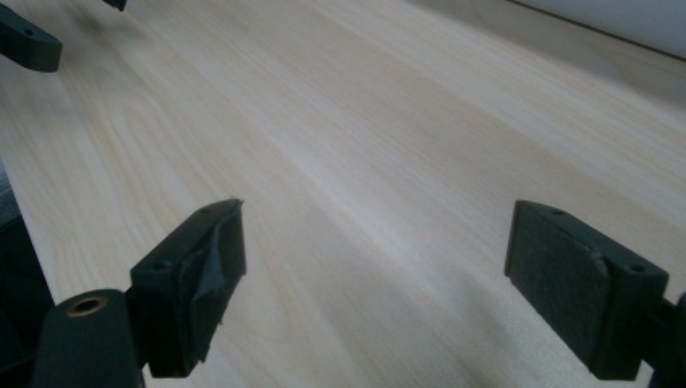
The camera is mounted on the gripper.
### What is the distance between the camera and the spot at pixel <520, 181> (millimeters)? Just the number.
142

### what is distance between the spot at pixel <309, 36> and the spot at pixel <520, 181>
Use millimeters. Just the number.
142

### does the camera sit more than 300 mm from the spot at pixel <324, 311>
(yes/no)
no

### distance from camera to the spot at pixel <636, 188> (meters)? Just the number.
0.135

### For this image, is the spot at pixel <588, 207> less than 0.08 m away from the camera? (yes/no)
no

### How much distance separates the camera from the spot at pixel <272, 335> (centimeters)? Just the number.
12.5

